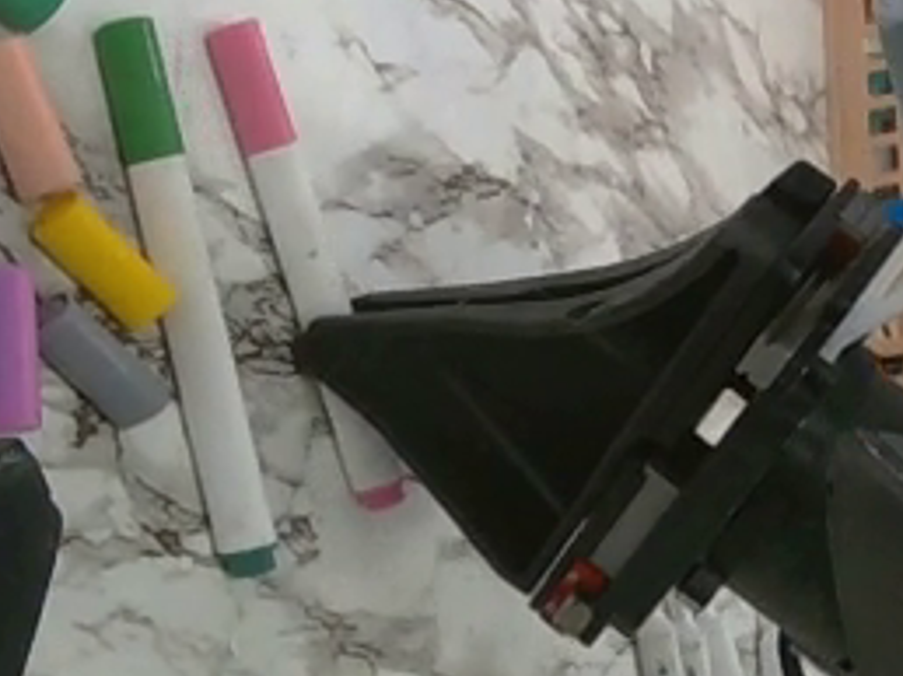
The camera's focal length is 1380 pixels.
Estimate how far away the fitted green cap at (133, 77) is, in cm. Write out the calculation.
True span ≈ 2.9 cm
Edge pixels: (120, 23), (154, 159)
Span in pixels = √((154 - 120)² + (159 - 23)²) = 140 px
Distance = focal length × true span / span in pixels = 1380 × 2.9 / 140 = 28.6 cm
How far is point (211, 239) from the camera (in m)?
0.31
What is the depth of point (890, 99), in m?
0.67
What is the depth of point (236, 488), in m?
0.29
